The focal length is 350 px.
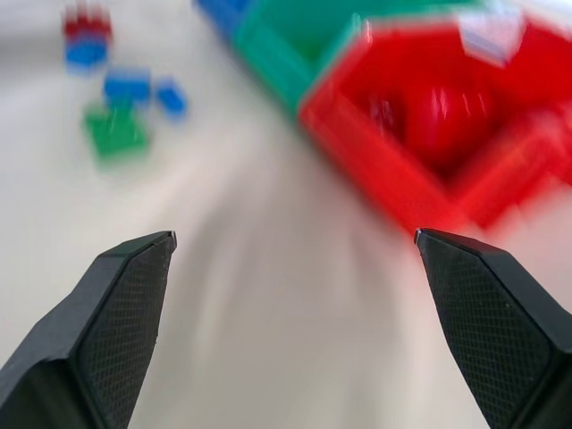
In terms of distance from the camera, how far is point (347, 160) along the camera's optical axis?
0.645 ft

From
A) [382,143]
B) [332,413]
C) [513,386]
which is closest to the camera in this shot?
[513,386]

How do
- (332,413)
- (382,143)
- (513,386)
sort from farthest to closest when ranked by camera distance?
(382,143) → (332,413) → (513,386)

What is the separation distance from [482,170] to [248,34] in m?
0.208

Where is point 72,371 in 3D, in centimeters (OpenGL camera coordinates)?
(-3.2, -2.5, -5.5)

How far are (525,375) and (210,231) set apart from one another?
154mm

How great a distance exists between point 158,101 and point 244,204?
4.79 inches

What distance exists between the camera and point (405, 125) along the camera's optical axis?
0.201 meters

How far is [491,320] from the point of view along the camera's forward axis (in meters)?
0.069

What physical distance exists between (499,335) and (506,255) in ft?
0.056

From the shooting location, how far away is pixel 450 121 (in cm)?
18.5

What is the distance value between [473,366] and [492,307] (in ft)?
0.051

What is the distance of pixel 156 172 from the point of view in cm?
22.1

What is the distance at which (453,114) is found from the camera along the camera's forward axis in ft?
0.608

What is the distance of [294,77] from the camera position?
235 millimetres

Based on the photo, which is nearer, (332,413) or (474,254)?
(474,254)

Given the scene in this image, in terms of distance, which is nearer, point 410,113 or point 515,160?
point 515,160

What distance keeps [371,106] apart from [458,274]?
0.157 m

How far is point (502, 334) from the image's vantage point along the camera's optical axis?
0.215 feet

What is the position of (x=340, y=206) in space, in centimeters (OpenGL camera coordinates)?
(3.6, 0.3, -21.0)

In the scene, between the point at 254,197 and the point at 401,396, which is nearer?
the point at 401,396

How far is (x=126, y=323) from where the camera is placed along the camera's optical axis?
0.227ft

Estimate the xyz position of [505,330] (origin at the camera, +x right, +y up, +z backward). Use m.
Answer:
(0.042, -0.022, -0.065)
